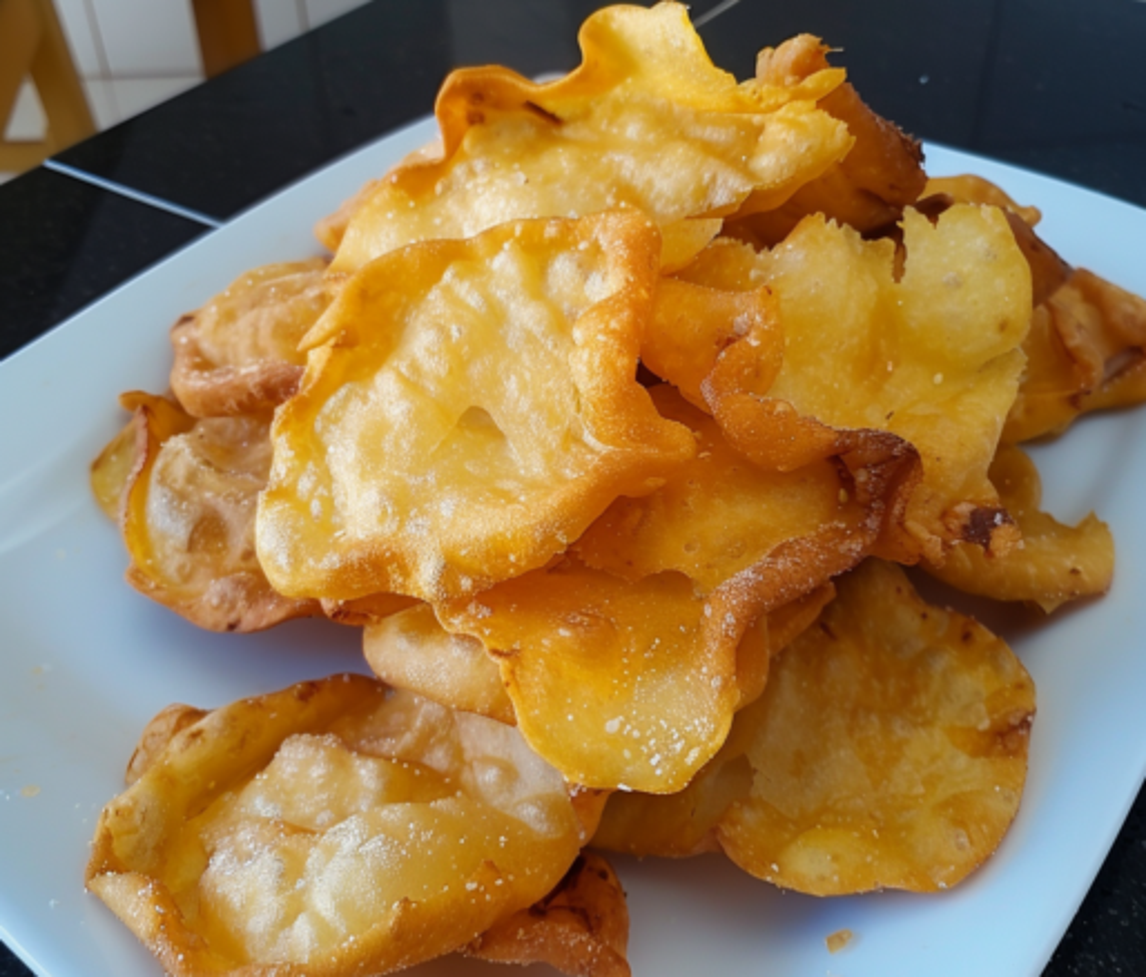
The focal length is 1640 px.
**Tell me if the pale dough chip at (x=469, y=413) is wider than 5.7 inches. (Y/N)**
N

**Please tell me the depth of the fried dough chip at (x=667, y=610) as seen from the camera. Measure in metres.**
Approx. 0.291 metres

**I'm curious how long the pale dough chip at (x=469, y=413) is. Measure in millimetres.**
Approx. 90 millimetres

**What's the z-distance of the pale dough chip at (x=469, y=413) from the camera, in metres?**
Approx. 0.300 metres

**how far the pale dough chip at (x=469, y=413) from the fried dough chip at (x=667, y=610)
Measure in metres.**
Approx. 0.051 metres

